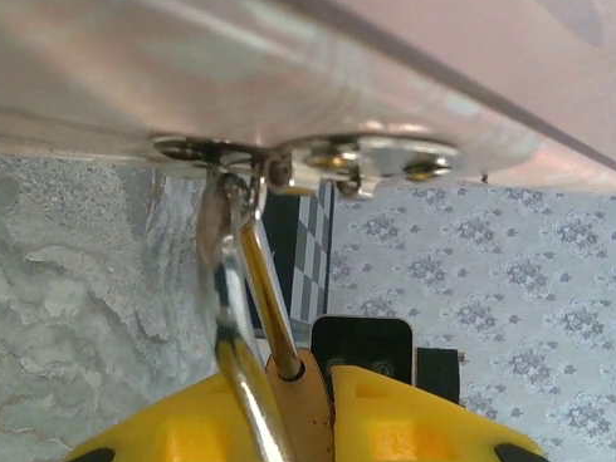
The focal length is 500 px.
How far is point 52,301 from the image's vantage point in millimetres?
181

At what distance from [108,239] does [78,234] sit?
20 mm

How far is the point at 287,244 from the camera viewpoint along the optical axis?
40.1 cm

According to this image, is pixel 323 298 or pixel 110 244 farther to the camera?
pixel 323 298

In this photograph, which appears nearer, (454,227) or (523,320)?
(523,320)

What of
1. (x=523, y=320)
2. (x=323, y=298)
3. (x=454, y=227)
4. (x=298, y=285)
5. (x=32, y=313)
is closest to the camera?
(x=32, y=313)

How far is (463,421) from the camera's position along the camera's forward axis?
2.73 inches

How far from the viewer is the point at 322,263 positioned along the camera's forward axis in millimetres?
533

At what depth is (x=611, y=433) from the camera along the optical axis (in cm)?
59.5

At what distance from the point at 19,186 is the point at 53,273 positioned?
0.036 metres

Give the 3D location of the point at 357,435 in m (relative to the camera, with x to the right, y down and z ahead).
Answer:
(0.006, 0.027, 0.066)

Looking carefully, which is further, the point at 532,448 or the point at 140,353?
the point at 140,353

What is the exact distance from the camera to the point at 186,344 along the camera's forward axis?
0.982ft

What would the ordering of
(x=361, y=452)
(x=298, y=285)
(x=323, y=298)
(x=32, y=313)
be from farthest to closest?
(x=323, y=298)
(x=298, y=285)
(x=32, y=313)
(x=361, y=452)

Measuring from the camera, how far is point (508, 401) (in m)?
0.630

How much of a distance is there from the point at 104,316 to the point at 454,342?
0.535m

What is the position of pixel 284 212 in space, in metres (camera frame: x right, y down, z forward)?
(-0.019, -0.015, 0.408)

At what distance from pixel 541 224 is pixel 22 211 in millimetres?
649

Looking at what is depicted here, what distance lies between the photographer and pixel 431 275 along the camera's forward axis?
2.239 feet

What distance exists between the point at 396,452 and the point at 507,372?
63.2cm

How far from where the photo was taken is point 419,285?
683 millimetres

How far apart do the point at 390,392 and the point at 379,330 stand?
12.5 centimetres

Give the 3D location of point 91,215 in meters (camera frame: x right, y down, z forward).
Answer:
(-0.090, -0.007, 0.201)
